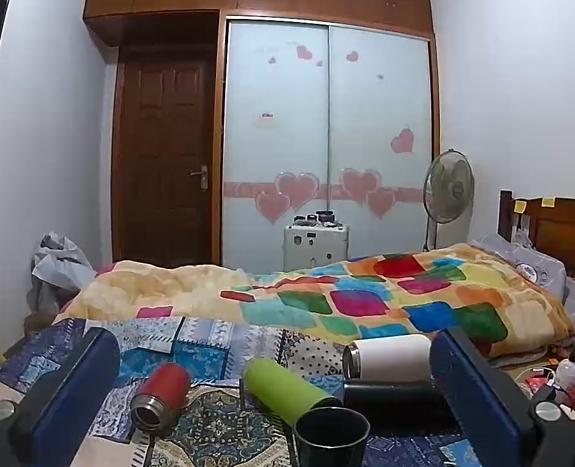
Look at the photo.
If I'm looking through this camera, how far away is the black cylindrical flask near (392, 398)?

Around 437 mm.

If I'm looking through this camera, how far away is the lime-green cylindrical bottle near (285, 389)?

Around 463 mm.

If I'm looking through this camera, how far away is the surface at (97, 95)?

Around 2595 mm.

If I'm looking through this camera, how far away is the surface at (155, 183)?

Around 2891 mm.

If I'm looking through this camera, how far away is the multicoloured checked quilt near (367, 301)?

Around 1083 mm.

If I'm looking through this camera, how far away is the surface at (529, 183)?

Around 1585 mm.

